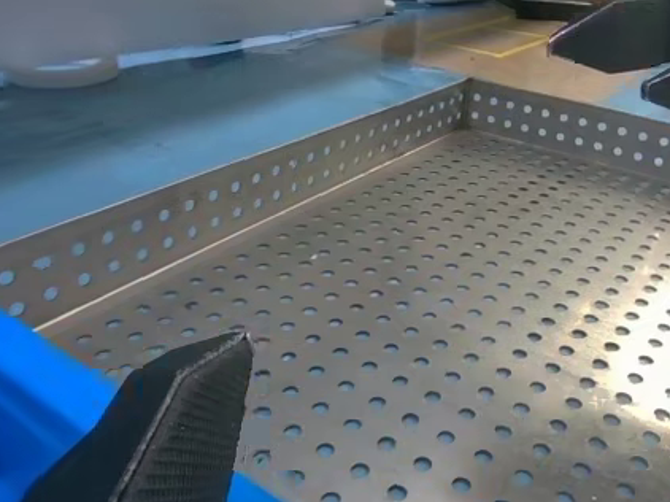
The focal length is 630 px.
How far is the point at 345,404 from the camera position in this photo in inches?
8.97

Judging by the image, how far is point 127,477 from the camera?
0.065 m

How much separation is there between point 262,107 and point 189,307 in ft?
0.972

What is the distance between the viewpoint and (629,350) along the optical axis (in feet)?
0.828

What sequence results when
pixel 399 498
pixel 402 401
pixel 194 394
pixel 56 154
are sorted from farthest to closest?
1. pixel 56 154
2. pixel 402 401
3. pixel 399 498
4. pixel 194 394

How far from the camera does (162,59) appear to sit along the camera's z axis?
2.211 ft

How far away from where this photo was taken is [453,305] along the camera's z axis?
0.929 ft

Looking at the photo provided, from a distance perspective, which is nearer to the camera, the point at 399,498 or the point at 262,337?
the point at 399,498

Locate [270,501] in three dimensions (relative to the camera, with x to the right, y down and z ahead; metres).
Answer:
(-0.012, 0.049, 0.119)

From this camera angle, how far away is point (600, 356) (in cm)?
24.8

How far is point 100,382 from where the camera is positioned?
5.94 inches

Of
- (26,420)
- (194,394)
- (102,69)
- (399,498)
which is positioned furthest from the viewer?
(102,69)

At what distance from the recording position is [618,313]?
277 millimetres

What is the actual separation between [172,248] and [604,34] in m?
0.217

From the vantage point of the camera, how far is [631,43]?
0.788 feet

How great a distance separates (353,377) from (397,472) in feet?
0.166

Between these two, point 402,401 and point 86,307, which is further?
point 86,307

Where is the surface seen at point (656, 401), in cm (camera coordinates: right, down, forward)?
(12.5, 5.8, 22.5)

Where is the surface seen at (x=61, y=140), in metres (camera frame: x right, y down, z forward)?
(-0.194, -0.078, 0.466)

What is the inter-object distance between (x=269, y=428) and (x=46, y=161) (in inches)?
11.60

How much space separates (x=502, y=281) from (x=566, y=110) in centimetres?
21.1

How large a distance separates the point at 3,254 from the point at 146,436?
0.712 feet

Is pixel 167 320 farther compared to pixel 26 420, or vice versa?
pixel 167 320
